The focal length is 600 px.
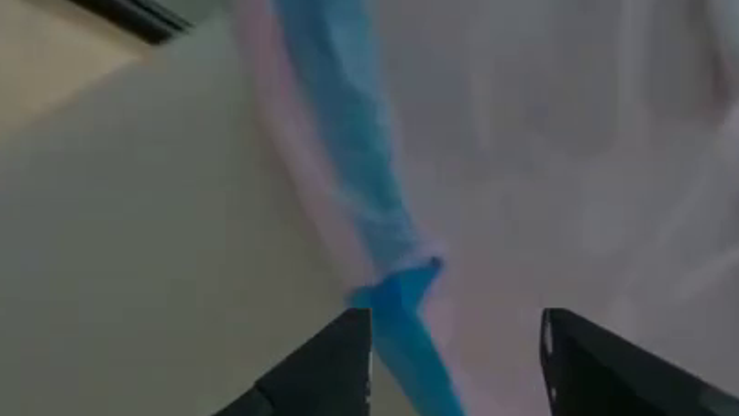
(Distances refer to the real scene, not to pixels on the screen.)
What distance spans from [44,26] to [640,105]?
35.9 cm

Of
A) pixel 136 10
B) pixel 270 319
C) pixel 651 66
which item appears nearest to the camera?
pixel 651 66

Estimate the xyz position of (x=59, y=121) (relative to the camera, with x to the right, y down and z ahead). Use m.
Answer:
(-0.092, -0.026, 0.183)

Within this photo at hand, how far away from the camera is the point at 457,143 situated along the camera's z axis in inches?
5.12

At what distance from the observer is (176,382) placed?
0.179m

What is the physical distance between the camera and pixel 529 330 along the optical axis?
0.426 ft

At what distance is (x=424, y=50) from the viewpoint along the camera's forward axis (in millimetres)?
130

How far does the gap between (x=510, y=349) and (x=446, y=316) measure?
1.7 centimetres

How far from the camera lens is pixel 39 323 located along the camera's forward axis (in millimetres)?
187

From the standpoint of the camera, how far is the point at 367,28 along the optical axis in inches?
5.20

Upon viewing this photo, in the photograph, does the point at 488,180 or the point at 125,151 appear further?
the point at 125,151

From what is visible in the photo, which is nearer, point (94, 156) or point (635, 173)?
point (635, 173)

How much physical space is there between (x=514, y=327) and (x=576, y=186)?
34 millimetres

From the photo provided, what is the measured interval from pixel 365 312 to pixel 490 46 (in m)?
0.064

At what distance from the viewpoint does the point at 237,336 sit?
170 mm

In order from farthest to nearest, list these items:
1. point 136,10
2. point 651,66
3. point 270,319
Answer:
point 136,10 > point 270,319 > point 651,66

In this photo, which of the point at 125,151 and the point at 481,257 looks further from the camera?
the point at 125,151

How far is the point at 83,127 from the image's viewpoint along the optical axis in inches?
7.05

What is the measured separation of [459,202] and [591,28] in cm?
4.5

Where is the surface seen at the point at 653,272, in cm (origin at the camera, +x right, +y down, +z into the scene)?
(6.2, 1.4, 12.6)

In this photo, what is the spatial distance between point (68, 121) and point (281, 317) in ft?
0.285

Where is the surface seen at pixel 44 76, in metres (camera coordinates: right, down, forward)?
(-0.184, -0.075, 0.351)

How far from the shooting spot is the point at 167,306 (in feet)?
0.571
